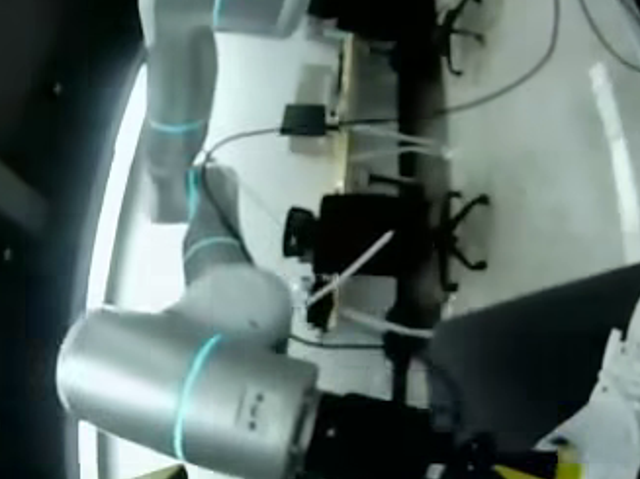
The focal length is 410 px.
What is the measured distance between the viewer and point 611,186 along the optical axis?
123.6 cm

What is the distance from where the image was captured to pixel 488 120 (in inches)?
89.91

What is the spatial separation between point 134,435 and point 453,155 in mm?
2827

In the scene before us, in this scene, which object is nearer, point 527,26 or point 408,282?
point 527,26

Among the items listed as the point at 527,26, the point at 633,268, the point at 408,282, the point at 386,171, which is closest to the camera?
the point at 633,268

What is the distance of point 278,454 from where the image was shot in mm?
226

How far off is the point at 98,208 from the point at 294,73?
87.37 inches

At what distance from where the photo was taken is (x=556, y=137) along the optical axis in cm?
160.2

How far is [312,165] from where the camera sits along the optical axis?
3.557 metres

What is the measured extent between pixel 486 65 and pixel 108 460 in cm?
401.0

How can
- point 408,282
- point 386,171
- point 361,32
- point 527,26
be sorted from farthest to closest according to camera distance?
point 386,171 → point 408,282 → point 361,32 → point 527,26

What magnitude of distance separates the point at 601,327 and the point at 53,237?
351.1 cm

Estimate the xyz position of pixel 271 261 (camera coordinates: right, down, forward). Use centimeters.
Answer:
(-38.8, 16.7, 327.4)

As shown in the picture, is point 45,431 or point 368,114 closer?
point 45,431

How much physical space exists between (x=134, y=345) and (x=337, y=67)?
160.27 inches

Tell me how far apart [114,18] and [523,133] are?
152.21 inches

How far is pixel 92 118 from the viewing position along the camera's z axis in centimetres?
321.7

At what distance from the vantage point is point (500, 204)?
2.068 metres

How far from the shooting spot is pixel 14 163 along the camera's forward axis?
8.182ft

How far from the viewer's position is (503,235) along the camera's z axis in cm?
200.1

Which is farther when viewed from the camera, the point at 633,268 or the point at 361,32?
the point at 361,32

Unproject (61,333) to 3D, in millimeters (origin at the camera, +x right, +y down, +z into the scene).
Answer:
(-2040, 635, 2733)

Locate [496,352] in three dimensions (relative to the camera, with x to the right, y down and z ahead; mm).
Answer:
(300, 185, 637)
